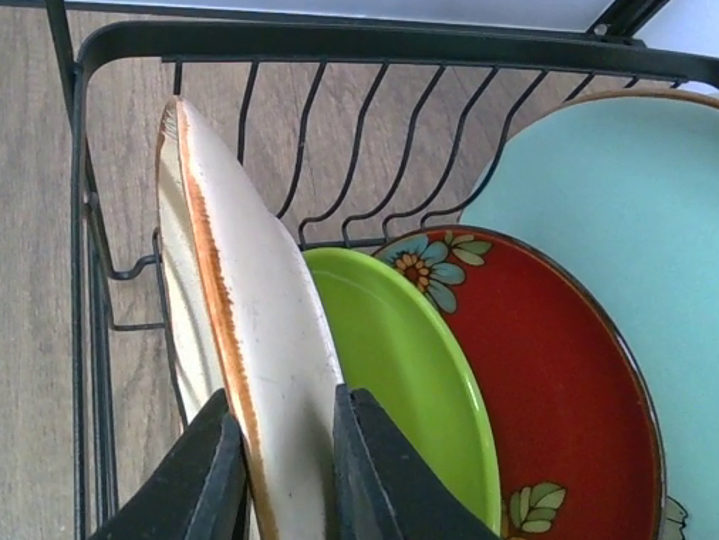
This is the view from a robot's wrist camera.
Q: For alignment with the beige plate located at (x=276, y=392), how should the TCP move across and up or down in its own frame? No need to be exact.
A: Left by 2 millimeters / up by 13 millimeters
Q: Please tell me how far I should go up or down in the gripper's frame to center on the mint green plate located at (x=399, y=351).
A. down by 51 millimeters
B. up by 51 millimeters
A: A.
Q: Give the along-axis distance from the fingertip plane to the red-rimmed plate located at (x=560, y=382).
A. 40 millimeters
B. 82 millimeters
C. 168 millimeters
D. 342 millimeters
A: B.
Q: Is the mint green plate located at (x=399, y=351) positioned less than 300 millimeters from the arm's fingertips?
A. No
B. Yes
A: B.
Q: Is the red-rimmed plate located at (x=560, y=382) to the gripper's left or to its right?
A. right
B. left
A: A.
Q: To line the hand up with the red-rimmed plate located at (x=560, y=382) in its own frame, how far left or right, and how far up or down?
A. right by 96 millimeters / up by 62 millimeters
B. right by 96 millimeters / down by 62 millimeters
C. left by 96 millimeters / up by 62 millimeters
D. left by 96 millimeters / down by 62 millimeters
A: B.
